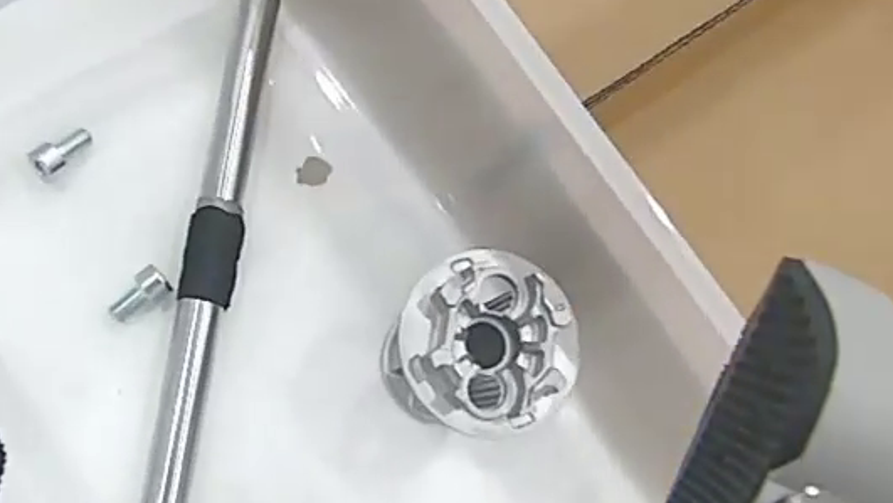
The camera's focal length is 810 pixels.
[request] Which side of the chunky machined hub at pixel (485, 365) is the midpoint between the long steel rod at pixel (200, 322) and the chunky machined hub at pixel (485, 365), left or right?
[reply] left
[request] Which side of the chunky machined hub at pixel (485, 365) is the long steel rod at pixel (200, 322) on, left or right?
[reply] left
